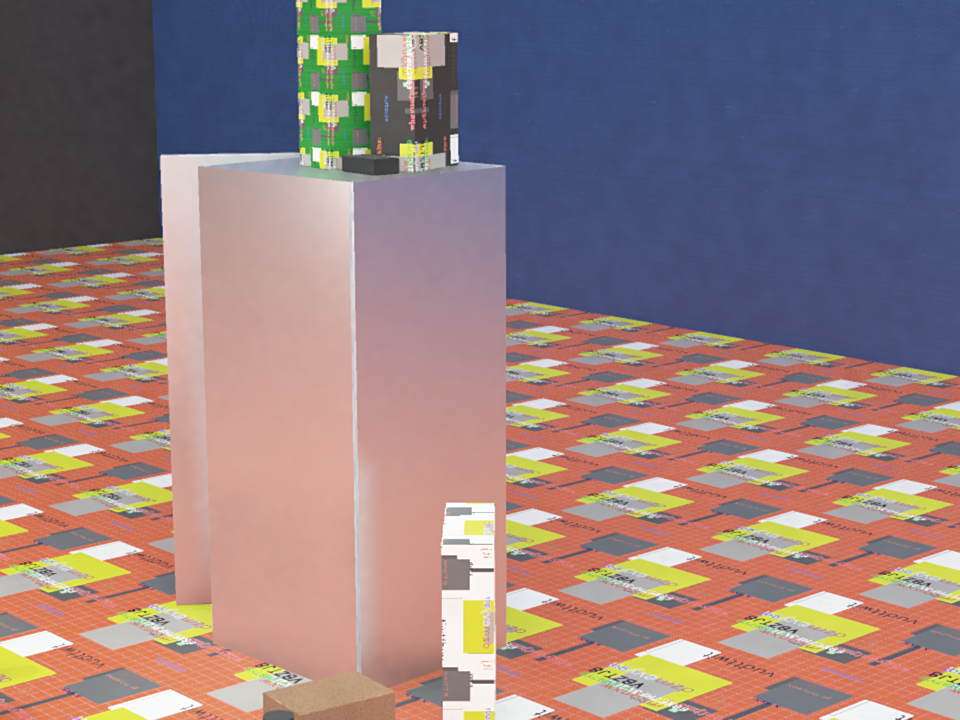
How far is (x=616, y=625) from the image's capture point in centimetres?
250.2

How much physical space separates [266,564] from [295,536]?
7.1 cm

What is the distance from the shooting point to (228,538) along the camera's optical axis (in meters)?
2.39

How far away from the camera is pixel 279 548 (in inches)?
91.42

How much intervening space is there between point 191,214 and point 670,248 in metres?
2.23

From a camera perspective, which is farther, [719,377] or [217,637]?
[719,377]

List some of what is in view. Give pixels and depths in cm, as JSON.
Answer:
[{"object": "box", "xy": [414, 98], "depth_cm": 223.2}]

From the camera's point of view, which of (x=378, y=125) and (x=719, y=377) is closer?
(x=378, y=125)

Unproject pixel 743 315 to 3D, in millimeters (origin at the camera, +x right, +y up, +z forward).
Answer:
(591, 100, 4424)

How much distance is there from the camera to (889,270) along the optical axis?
411.0 centimetres

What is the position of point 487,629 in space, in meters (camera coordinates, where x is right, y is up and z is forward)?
(0.008, -0.282, 2.066)

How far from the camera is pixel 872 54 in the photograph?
13.352 feet

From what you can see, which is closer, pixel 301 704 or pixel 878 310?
pixel 301 704

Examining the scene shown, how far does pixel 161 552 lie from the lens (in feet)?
9.27

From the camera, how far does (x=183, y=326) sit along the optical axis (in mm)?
2513

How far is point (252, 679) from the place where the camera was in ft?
7.60

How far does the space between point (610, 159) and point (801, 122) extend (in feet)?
1.91

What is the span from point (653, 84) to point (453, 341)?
236.6cm
